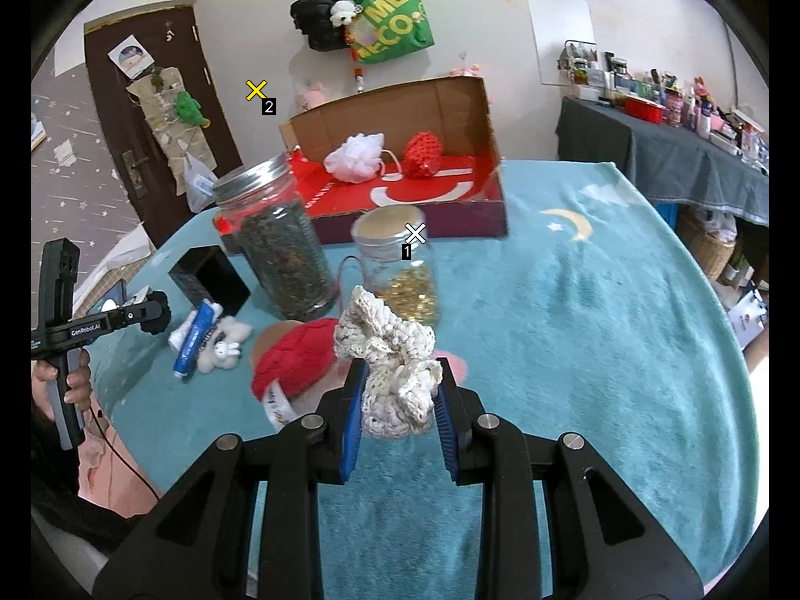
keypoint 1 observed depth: 145 millimetres.
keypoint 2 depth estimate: 1156 millimetres.
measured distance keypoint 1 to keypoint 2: 1713 millimetres.
